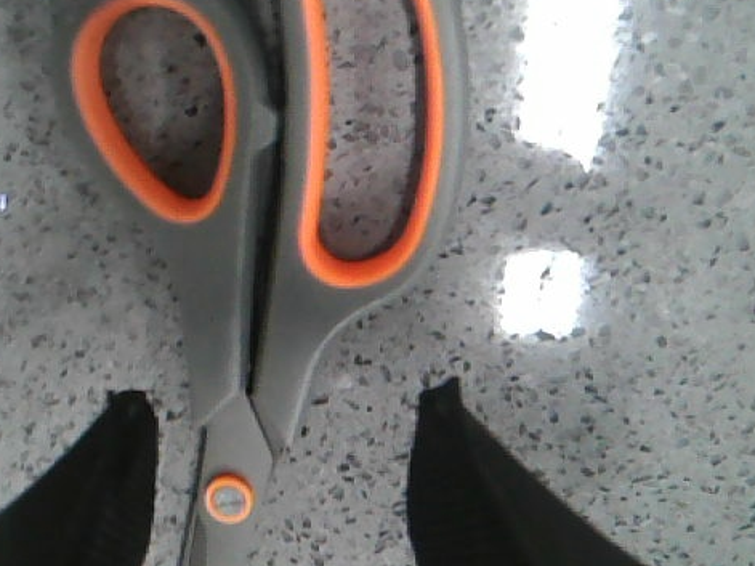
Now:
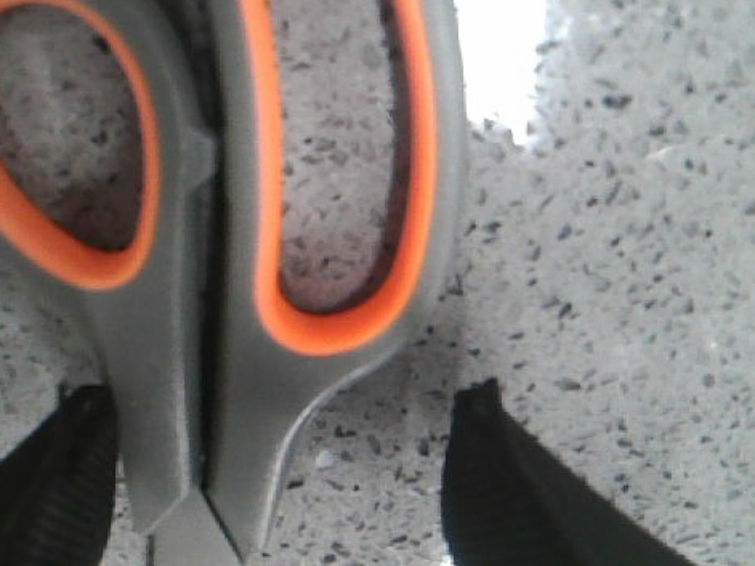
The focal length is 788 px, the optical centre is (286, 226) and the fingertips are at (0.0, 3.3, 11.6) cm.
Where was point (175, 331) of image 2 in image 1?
[236, 260]
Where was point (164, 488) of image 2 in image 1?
[218, 385]
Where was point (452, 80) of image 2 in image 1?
[459, 82]
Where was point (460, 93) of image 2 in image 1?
[466, 93]
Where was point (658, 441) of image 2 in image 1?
[618, 390]
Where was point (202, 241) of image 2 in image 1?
[262, 193]
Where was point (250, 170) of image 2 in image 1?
[302, 142]
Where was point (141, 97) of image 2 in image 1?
[226, 78]
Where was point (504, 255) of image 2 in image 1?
[497, 224]
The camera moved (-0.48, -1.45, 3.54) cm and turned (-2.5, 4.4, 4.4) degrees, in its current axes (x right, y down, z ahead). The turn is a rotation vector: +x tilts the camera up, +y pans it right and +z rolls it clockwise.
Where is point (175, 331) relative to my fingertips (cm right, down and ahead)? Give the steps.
In image 1: (236, 260)
Lens distortion: small
With the camera's turn undone = (236, 260) rotated by (2.5, -4.4, -4.4) degrees = (176, 232)
Parallax in y = 232 − 331 = -99 px
Pixels from centre = 232 − 226 = 6 px
Depth = (focal length × move down − pixels from centre × move ahead) ÷ parallax = (788 × (-1.45) − 6 × 3.54) ÷ (-99) = (-1142.6 − 21.24) ÷ (-99) = -1163.84 ÷ (-99) = 11.8 cm
Right of the camera = (x − centre x) × depth ÷ focal length = (175 − 286) × 11.8 ÷ 788 = -1.7 cm
Down from the camera = (y − centre y) × depth ÷ focal length = (331 − 226) × 11.8 ÷ 788 = 1.6 cm
Offset = (right, down, depth) − fingertips = (-1.7, 1.6, 11.8) − (0.0, 3.3, 11.6) = (-1.7, -1.7, 0.2) cm
Would the fingertips close on that exact spot? maybe
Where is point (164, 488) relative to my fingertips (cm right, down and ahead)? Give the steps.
In image 1: (218, 385)
Lens distortion: small
With the camera's turn undone = (218, 385) rotated by (2.5, -4.4, -4.4) degrees = (169, 358)
Parallax in y = 358 − 488 = -130 px
Pixels from centre = 358 − 226 = 132 px
Depth = (focal length × move down − pixels from centre × move ahead) ÷ parallax = (788 × (-1.45) − 132 × 3.54) ÷ (-130) = (-1142.6 − 467.28) ÷ (-130) = -1609.88 ÷ (-130) = 12.4 cm
Right of the camera = (x − centre x) × depth ÷ focal length = (164 − 286) × 12.4 ÷ 788 = -1.9 cm
Down from the camera = (y − centre y) × depth ÷ focal length = (488 − 226) × 12.4 ÷ 788 = 4.1 cm
Offset = (right, down, depth) − fingertips = (-1.9, 4.1, 12.4) − (0.0, 3.3, 11.6) = (-1.9, 0.8, 0.8) cm
Would the fingertips close on that exact spot? maybe
